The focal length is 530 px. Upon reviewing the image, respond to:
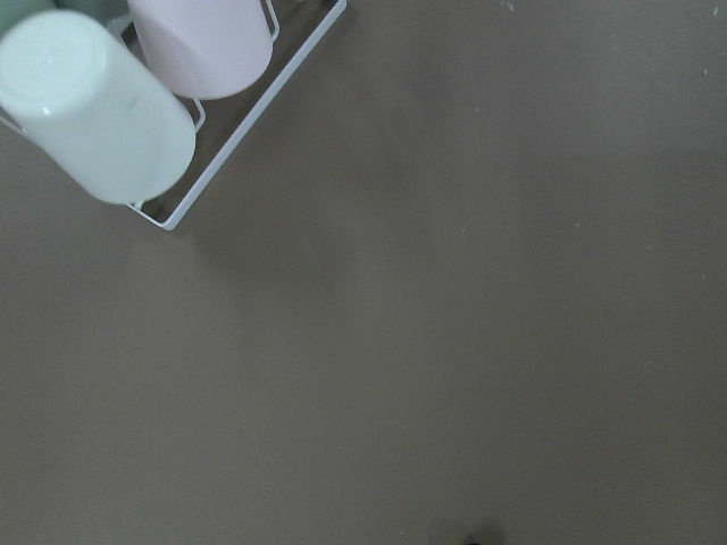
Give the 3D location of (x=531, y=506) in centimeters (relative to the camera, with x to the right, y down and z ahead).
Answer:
(11.3, 15.7, 35.9)

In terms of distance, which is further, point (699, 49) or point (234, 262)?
point (699, 49)

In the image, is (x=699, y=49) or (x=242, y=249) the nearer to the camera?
(x=242, y=249)

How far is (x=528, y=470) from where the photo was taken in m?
0.36

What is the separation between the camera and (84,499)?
1.161 ft

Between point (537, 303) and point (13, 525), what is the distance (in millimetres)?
390

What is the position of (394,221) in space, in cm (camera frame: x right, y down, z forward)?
(2.2, -3.9, 38.7)

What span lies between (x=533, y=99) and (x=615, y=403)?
232 millimetres

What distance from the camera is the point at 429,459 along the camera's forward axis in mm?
362

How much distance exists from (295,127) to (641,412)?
0.32 meters

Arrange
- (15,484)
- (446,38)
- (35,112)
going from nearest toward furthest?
(35,112) < (15,484) < (446,38)

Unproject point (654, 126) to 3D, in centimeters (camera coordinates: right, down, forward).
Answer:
(22.2, -11.4, 40.2)

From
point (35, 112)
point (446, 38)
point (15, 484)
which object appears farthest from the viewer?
point (446, 38)

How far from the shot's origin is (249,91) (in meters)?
0.40

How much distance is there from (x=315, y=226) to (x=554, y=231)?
0.18 metres

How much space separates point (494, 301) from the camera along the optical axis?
38.0 centimetres

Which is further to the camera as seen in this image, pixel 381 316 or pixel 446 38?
pixel 446 38

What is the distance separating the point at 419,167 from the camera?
0.39 meters

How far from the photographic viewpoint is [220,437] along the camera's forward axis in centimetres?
36.2

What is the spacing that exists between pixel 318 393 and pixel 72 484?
176mm

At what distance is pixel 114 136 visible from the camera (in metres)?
0.25

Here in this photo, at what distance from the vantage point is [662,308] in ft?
1.25

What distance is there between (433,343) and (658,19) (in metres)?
0.31
